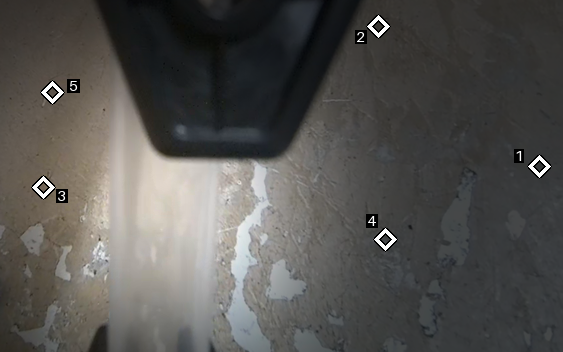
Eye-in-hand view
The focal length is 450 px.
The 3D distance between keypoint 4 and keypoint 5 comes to 193 millimetres.
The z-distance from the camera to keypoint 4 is 223 millimetres.
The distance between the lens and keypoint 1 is 233 millimetres.
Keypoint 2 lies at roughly 256 millimetres from the camera.
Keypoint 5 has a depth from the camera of 248 millimetres.
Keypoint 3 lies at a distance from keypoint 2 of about 199 millimetres.
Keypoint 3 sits 230 millimetres from the camera.
